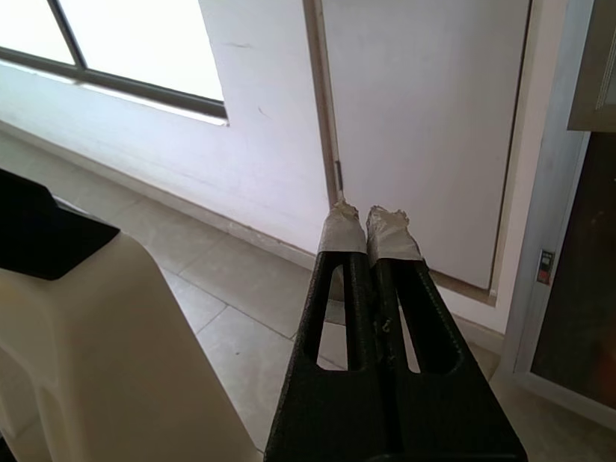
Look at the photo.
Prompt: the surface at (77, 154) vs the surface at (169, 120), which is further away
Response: The surface at (77, 154).

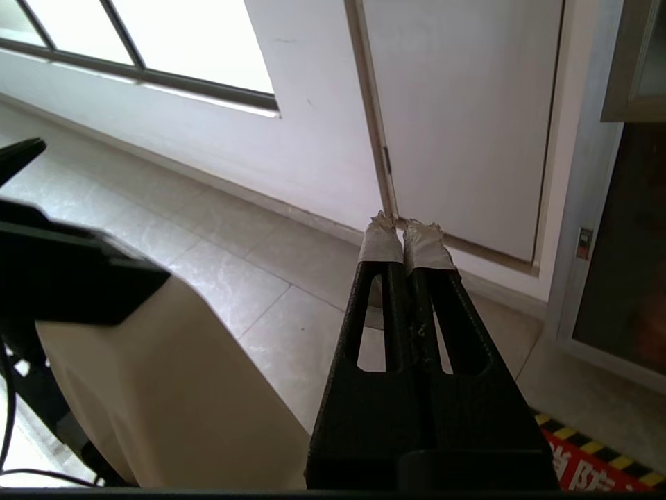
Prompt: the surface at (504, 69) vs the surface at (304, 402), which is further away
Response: The surface at (304, 402).

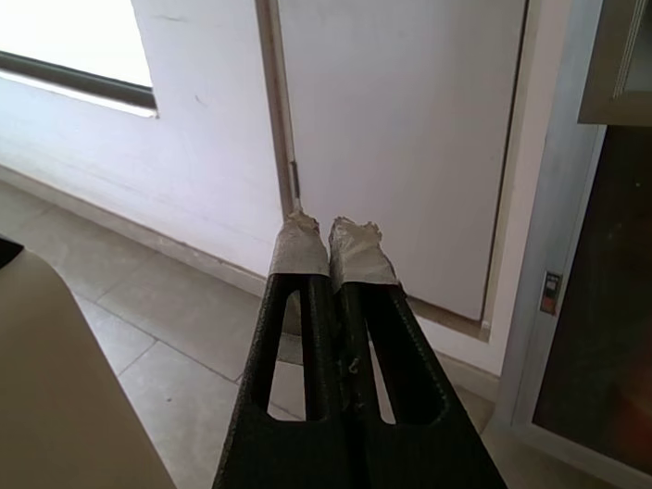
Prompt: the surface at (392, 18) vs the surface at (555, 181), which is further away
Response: The surface at (392, 18).

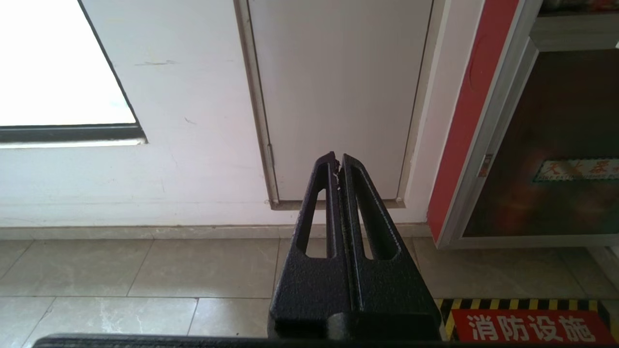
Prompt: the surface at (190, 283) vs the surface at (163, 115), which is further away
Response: The surface at (190, 283).

